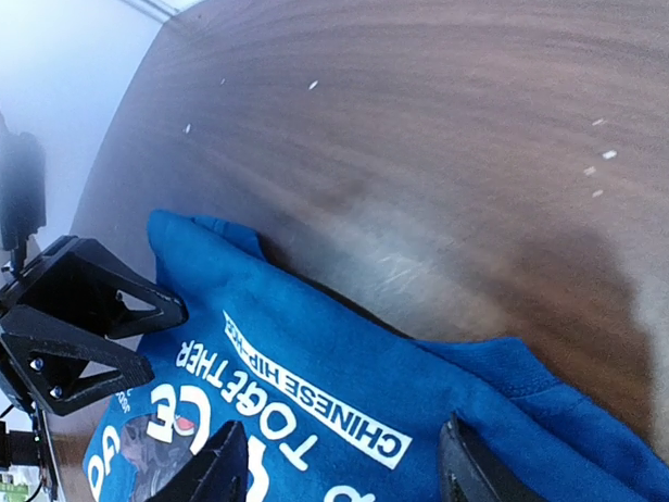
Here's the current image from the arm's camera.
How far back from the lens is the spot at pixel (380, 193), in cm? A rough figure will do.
I'd estimate 14 cm.
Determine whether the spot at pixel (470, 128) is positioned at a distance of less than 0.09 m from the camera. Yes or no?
no
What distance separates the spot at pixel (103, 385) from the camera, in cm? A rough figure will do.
Depth: 15 cm.
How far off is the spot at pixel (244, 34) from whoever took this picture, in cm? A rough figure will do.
About 26 cm.
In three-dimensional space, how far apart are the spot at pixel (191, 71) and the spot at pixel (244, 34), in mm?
About 82 mm.
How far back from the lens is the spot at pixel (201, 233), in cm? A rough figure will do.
17 cm.
